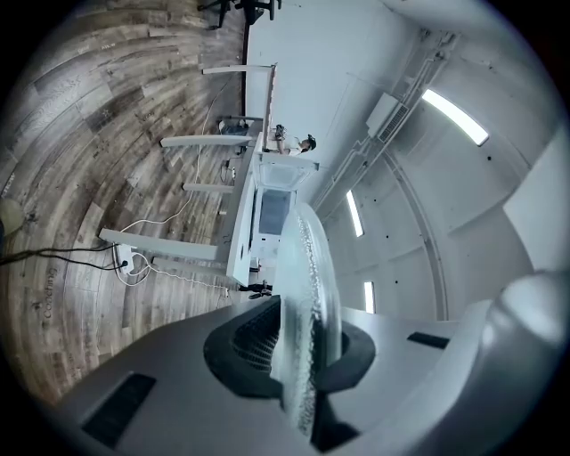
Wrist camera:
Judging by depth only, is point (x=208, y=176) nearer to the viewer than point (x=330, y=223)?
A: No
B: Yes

B: Yes

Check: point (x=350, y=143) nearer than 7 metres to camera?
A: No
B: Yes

B: Yes

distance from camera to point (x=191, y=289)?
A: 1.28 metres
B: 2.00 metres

A: 1.28 metres

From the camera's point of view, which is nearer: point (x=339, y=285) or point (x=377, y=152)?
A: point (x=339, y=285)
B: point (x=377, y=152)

B: point (x=377, y=152)

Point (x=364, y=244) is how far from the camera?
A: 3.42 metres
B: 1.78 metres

A: 3.42 metres

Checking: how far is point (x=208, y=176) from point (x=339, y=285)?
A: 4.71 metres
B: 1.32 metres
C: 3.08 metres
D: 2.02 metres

A: 4.71 metres

